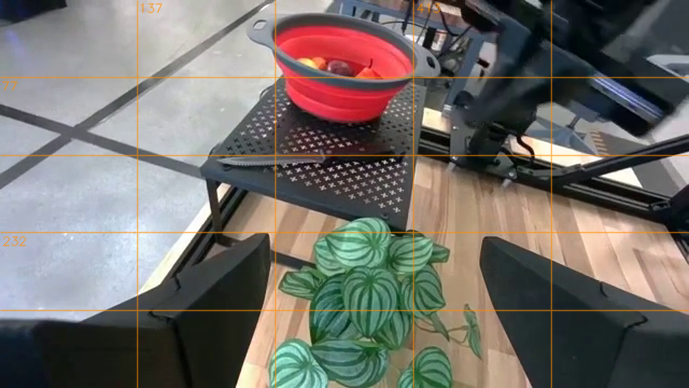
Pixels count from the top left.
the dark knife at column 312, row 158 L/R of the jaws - Left.
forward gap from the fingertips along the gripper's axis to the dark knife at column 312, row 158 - 27.9cm.
